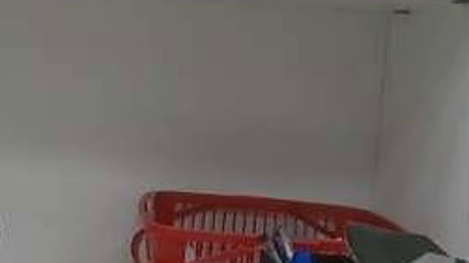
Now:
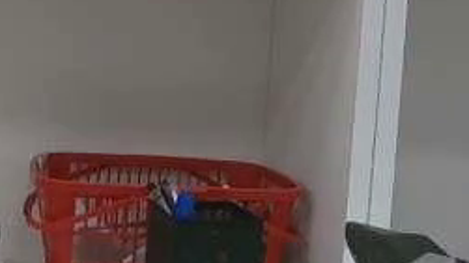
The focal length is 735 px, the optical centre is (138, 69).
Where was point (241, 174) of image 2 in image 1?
[347, 219]
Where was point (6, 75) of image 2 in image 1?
[114, 112]
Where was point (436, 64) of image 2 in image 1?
out of view
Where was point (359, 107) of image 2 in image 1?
out of view
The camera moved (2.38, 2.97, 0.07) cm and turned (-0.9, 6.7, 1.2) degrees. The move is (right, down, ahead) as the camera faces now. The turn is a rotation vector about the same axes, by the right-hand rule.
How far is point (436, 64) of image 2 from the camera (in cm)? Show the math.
Match in image 1: out of view, so can't triangulate
Depth by eye ~ 84.8 cm
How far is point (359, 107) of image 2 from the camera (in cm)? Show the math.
Match in image 1: out of view, so can't triangulate
Depth by eye ~ 59.0 cm
